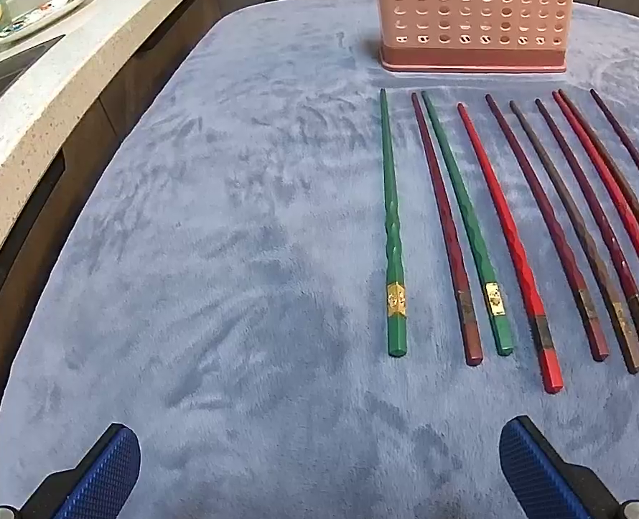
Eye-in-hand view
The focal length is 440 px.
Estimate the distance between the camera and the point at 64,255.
11.3 inches
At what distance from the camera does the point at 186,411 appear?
7.9 inches
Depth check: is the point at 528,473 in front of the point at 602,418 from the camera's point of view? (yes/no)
yes
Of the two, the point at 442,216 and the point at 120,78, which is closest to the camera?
the point at 442,216
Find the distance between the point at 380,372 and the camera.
7.9 inches
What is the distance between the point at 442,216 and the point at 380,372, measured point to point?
4.1 inches
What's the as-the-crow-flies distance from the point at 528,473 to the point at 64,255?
12.4 inches
